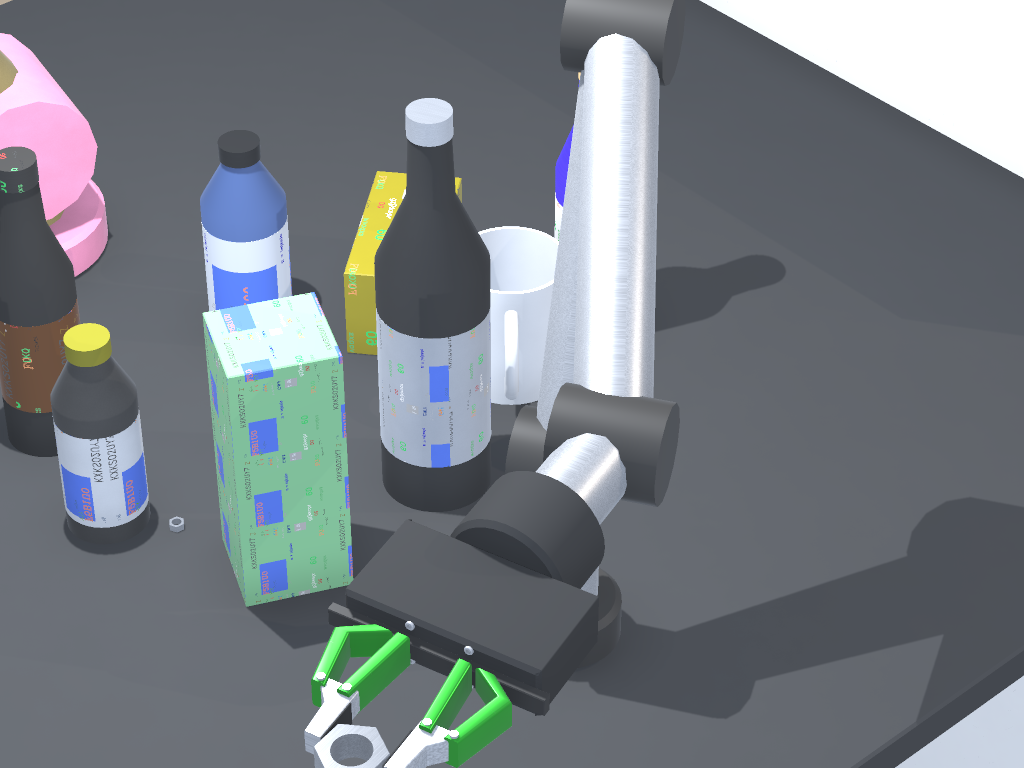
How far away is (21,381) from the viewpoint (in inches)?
72.63

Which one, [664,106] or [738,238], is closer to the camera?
[738,238]

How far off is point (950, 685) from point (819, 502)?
0.622 feet

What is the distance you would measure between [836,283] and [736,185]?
0.487 ft

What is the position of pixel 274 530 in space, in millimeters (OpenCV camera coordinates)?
(-153, 95, 1732)

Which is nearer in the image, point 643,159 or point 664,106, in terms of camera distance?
point 643,159

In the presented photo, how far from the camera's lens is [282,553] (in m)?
1.747

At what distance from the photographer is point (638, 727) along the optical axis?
168.1cm

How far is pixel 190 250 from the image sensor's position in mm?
2080

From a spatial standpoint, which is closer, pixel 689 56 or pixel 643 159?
pixel 643 159

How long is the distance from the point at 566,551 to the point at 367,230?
0.653m

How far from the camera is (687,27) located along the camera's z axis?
2.341 metres

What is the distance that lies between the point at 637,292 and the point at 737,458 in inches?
16.72

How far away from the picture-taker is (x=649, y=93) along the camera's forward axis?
1.552 meters

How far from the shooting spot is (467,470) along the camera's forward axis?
5.991 ft

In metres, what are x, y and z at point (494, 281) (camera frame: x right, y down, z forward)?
(-0.013, -0.075, 1.958)

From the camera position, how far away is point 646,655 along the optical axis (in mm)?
1731
